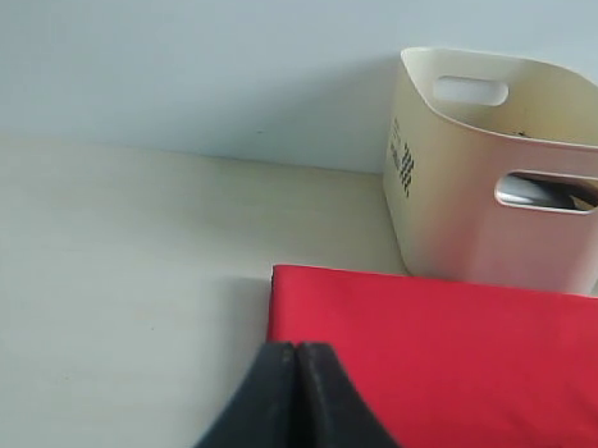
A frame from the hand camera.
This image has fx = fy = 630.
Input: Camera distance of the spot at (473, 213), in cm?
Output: 46.1
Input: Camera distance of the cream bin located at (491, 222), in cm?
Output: 46.3
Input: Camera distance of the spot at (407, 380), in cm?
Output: 38.6
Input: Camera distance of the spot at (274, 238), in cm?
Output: 55.1
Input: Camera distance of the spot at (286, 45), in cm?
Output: 62.2
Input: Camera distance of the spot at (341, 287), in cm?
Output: 45.0
